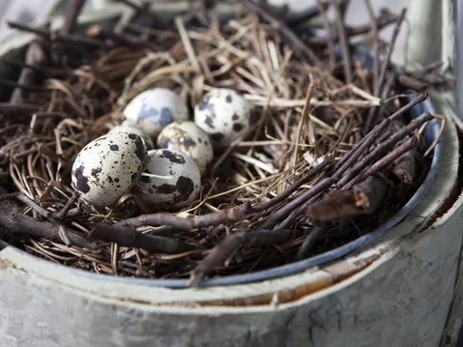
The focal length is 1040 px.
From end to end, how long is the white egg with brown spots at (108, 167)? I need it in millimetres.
32 millimetres or so.
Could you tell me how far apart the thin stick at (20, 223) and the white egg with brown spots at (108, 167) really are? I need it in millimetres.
Estimated: 39 millimetres.
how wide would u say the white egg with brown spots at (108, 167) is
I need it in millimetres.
Close to 23 millimetres.
